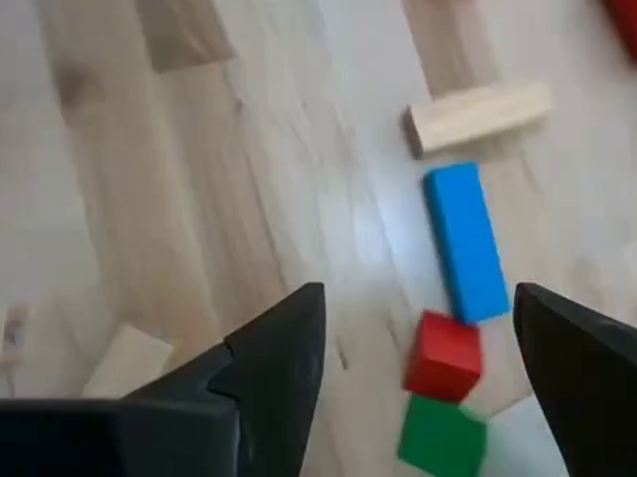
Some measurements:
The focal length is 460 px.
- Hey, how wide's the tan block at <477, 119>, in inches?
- 1.0 in
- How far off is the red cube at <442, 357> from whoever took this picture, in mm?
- 206 mm
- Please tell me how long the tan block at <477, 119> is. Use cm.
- 7.8 cm
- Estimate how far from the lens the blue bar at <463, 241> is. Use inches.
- 8.6 in
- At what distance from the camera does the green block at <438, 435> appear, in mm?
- 206 mm
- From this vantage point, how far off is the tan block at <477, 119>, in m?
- 0.226 m
